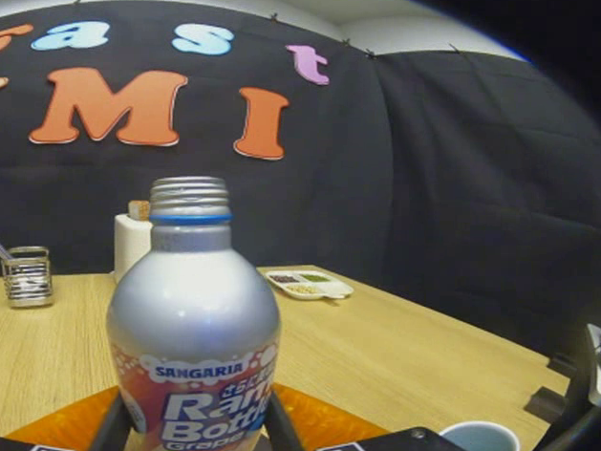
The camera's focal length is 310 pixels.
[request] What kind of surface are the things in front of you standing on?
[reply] They are on a light wood-toned tabletop.
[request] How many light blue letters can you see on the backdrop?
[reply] Two
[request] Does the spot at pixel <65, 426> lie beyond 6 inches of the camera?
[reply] no
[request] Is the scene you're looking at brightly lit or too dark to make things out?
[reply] Well lit
